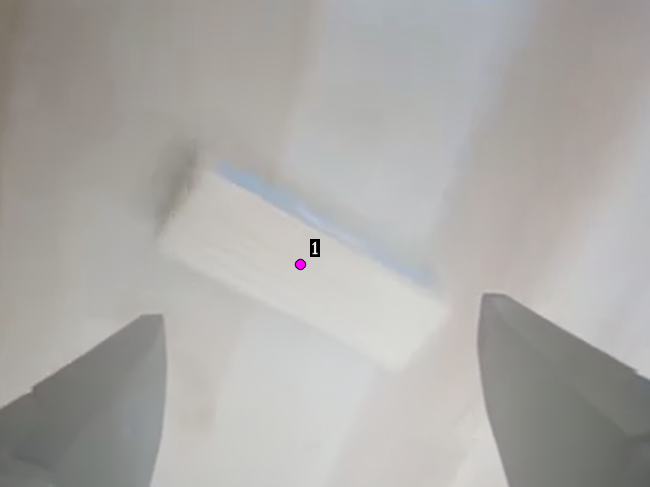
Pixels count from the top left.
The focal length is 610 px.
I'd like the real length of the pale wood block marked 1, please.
Estimated 8 cm.
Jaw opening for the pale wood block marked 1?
3 cm or so.
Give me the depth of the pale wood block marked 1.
16 cm.
